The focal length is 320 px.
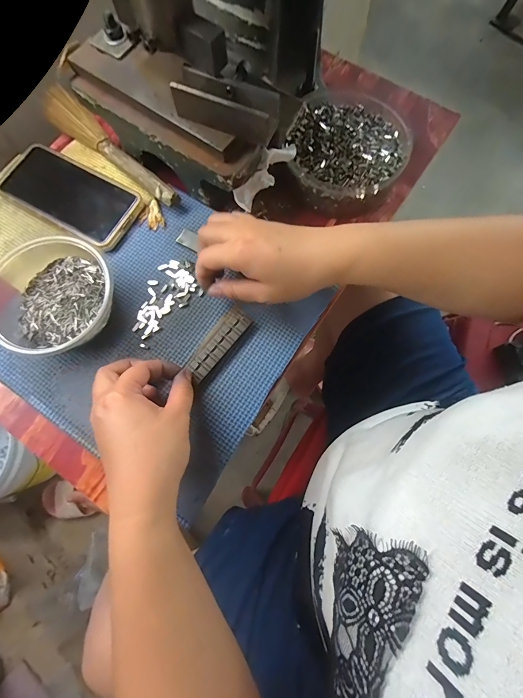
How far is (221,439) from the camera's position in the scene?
0.981 feet

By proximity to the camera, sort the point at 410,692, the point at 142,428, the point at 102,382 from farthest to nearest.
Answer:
the point at 102,382 → the point at 142,428 → the point at 410,692

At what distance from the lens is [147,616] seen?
195mm

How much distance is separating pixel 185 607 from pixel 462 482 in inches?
7.93

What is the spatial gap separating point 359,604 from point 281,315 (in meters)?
0.237

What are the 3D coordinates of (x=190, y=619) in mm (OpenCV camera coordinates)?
(-50, 189, 224)

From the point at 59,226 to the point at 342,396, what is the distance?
19.33 inches

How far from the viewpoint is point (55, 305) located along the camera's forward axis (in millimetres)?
315

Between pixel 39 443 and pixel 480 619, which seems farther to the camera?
pixel 39 443

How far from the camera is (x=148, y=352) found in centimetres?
32.4

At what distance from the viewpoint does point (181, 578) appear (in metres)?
0.230

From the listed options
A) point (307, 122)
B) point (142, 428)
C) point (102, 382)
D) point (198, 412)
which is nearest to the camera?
point (142, 428)

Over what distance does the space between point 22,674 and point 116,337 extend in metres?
0.851

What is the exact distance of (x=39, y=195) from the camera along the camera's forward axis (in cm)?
36.2

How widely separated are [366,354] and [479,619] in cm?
41.2

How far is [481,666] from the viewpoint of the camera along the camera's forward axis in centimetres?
13.7

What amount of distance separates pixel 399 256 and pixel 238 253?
0.137 m

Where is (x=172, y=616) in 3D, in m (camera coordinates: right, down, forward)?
(-0.059, 0.176, 0.212)

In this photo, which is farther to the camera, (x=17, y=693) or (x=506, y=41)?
(x=506, y=41)

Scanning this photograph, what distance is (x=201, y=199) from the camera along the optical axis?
14.31 inches

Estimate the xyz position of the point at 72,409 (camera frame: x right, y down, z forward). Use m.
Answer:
(-0.182, 0.058, 0.310)

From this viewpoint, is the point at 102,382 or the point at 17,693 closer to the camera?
the point at 102,382

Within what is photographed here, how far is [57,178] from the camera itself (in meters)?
0.368
